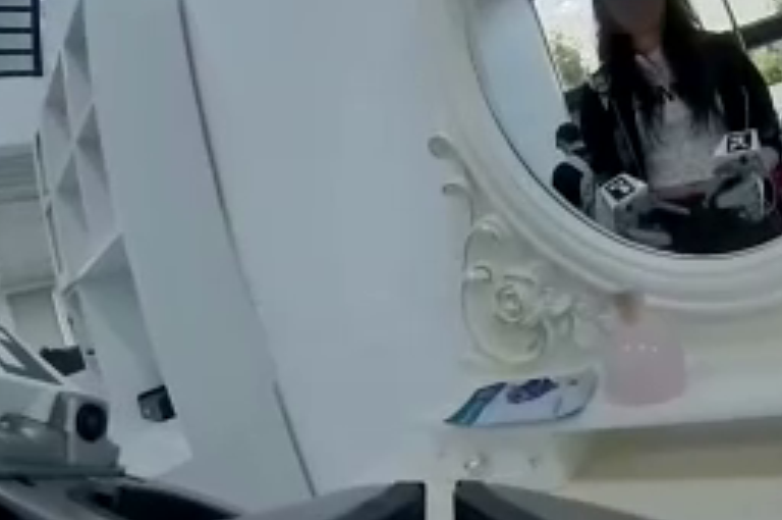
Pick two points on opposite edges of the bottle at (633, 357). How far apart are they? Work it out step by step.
Real span: about 7.3 cm
Endpoints: (603, 357), (682, 357)
Apparent span = 682 - 603 = 79 px
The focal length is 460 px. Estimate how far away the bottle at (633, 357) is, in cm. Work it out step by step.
Distance = focal length * real span / apparent span = 460 * 7.3 / 79 = 42.5 cm
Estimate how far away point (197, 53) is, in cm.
102.6
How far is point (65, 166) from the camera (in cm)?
114.5
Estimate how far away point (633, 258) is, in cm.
46.0
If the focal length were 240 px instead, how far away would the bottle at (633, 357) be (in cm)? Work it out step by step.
Distance = focal length * real span / apparent span = 240 * 7.3 / 79 = 22.2 cm
